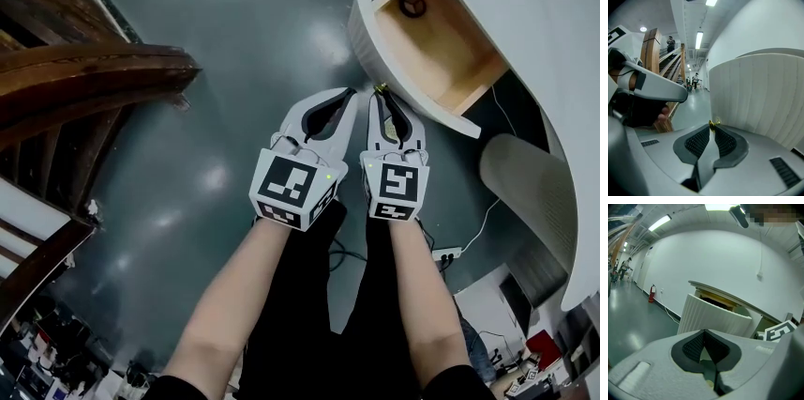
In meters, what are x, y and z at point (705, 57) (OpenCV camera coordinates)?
(-0.099, -2.588, 3.294)

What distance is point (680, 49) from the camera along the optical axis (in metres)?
1.867

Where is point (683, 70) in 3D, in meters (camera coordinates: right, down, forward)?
(-0.978, -1.171, 2.278)

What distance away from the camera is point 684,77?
2.417 m

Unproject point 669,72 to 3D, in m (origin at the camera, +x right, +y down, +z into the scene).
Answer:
(-0.761, -0.504, 1.047)

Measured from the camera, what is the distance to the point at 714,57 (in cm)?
196.5

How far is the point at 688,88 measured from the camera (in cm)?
377.0

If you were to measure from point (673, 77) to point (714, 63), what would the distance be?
5.132 feet

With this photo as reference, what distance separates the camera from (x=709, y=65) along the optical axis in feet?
8.685

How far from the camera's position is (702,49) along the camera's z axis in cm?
262.4

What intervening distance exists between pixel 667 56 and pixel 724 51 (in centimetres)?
133.4

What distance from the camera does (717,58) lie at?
1.687 m

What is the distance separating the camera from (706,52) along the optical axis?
3.018 meters

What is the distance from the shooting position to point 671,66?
118.7cm
